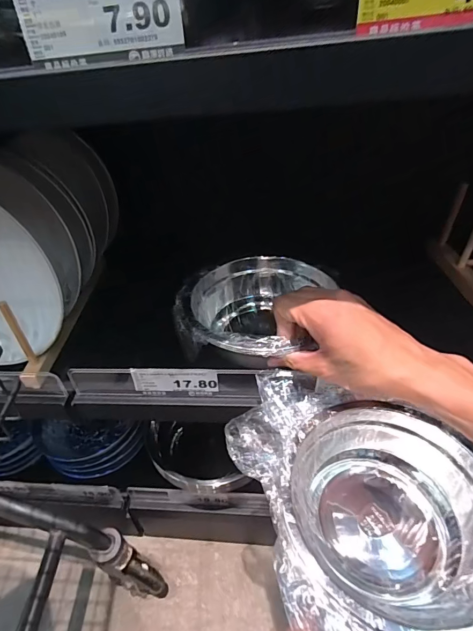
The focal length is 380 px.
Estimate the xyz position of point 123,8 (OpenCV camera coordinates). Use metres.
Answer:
(-0.062, -0.166, 0.207)

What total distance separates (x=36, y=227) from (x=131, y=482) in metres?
0.392

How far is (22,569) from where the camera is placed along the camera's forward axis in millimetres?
616

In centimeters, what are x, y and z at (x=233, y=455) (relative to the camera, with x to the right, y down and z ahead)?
(-0.4, 12.4, 33.0)

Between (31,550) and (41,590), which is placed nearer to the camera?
(41,590)

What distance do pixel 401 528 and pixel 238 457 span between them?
16.4cm

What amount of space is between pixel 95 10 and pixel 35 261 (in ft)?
0.882

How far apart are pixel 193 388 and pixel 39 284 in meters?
0.213

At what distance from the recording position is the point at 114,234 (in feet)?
1.879

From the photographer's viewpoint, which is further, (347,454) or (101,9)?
(347,454)

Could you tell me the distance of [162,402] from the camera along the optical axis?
413 millimetres

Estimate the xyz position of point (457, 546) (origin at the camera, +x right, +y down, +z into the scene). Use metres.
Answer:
(0.186, 0.196, 0.332)

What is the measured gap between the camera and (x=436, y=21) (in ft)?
0.685

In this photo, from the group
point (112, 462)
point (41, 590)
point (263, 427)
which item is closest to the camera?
point (263, 427)

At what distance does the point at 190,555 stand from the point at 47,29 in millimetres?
713

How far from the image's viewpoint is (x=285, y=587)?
27.4 cm

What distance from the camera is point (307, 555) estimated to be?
11.30 inches

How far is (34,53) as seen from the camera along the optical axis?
21.8 centimetres

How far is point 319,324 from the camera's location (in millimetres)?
325

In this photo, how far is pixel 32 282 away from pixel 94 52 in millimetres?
276

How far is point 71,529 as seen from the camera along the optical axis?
0.502 meters

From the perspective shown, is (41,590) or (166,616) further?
(166,616)

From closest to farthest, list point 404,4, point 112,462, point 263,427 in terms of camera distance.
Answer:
point 404,4 → point 263,427 → point 112,462
